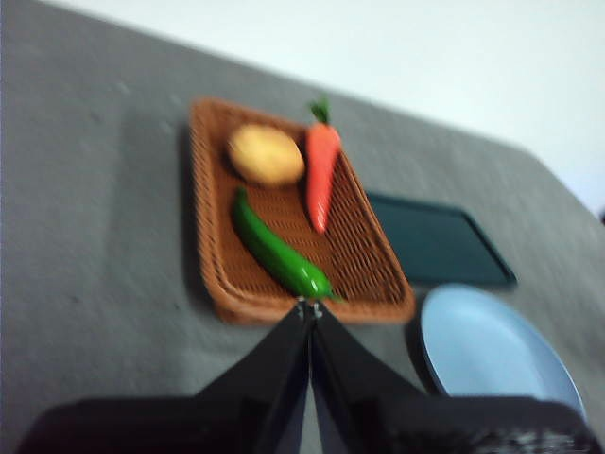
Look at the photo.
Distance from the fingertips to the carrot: 14 inches.
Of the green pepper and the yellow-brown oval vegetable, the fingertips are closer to the green pepper.
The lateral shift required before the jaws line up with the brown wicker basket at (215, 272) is 3 inches to the left.
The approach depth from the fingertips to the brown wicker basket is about 6 inches.
